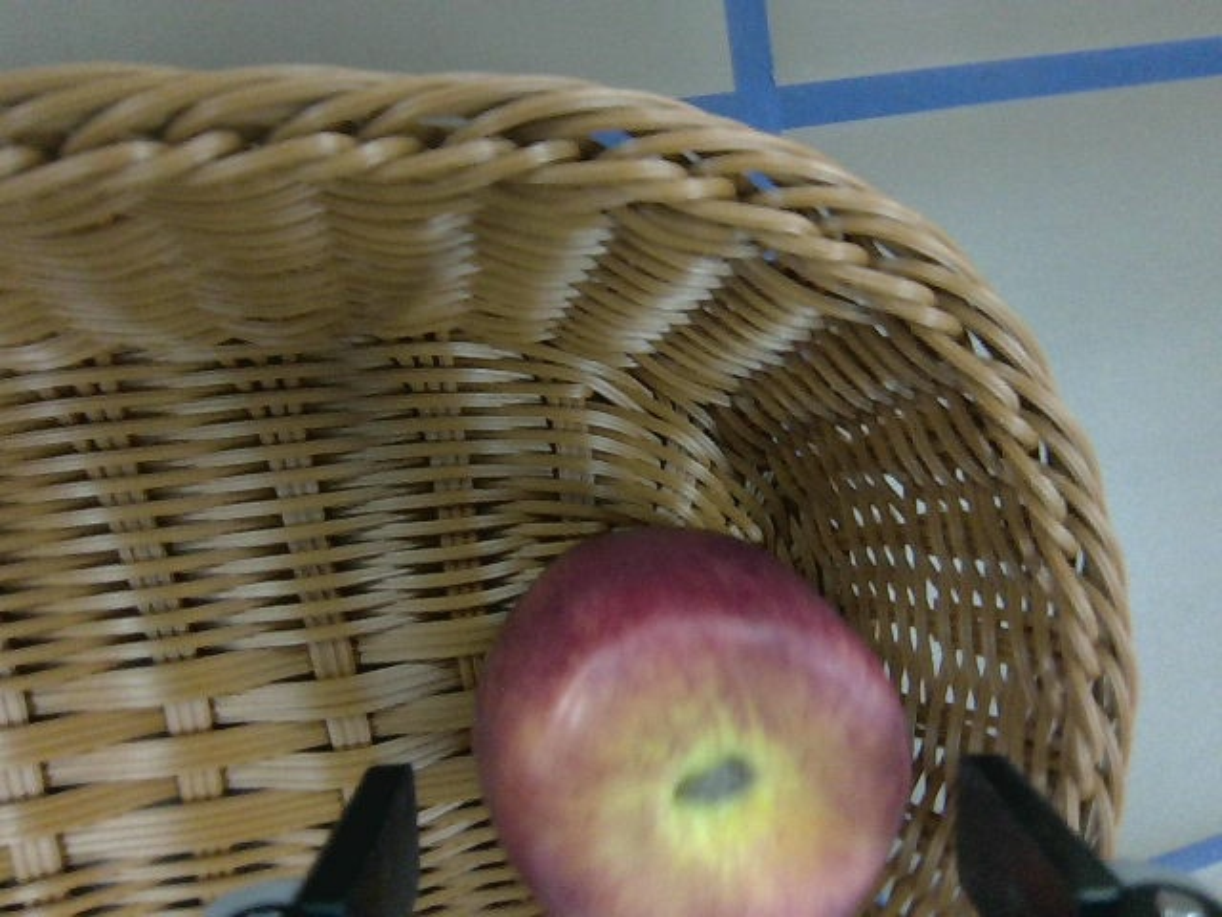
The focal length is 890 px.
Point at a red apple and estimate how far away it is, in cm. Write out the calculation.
Location: (694, 744)
Opposite edges: (476, 723), (905, 723)
Apparent span = 905 − 476 = 429 px
True span ≈ 8.3 cm
Distance = focal length × true span / apparent span = 890 × 8.3 / 429 = 17.2 cm
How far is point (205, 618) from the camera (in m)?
0.189
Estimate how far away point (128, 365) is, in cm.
18.0
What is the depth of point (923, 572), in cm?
20.4
